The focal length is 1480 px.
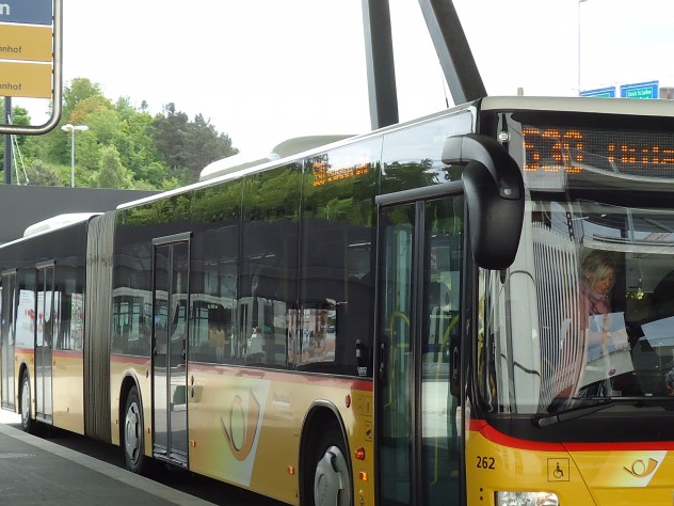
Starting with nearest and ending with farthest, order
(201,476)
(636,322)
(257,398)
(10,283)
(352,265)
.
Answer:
1. (636,322)
2. (352,265)
3. (257,398)
4. (201,476)
5. (10,283)

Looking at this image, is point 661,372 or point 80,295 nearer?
point 661,372

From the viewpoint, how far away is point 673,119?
8.49m

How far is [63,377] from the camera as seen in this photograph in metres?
19.7

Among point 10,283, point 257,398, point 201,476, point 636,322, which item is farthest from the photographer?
point 10,283

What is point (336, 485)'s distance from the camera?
10.3 m

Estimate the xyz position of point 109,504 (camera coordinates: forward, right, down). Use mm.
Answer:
(11995, -1829, 2020)

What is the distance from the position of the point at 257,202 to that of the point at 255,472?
224 cm

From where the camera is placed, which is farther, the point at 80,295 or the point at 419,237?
the point at 80,295

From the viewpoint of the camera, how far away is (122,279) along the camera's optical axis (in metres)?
16.7

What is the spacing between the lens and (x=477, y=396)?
321 inches

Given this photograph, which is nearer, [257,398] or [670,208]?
[670,208]

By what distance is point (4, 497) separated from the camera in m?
12.4

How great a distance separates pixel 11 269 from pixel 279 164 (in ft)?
40.7

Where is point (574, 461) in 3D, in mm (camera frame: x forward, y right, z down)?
(8045, 1294, 1138)

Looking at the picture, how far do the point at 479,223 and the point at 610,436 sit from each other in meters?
1.42

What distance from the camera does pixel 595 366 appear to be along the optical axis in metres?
8.14

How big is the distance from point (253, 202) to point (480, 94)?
19.2 ft

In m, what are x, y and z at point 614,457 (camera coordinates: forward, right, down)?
(8.08, 1.52, 1.12)

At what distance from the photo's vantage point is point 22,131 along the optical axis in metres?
7.96

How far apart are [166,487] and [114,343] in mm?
3796

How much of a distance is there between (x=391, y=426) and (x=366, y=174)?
1.82 m

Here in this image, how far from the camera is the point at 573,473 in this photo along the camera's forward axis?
804 centimetres
